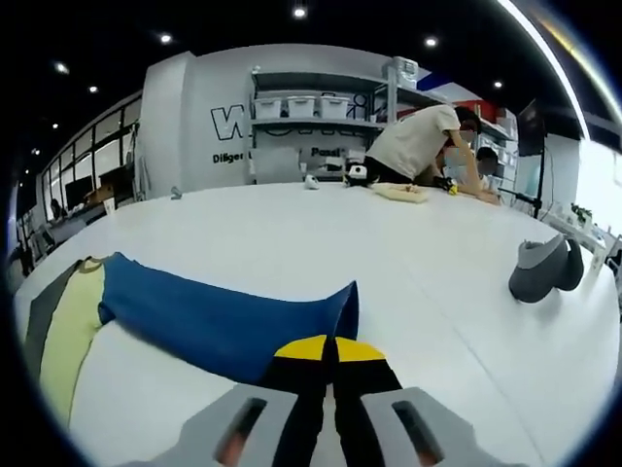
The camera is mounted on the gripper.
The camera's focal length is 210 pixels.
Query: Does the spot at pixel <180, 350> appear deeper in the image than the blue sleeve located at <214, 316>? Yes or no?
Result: no
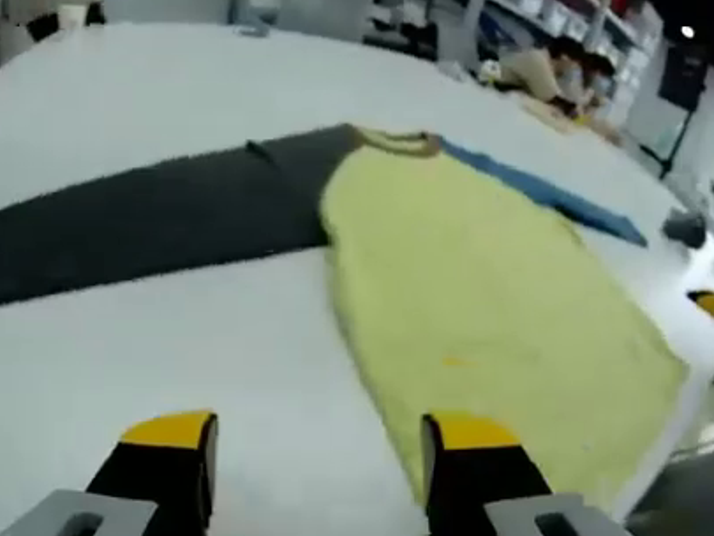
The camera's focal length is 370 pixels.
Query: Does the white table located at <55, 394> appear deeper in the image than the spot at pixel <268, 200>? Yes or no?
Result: no
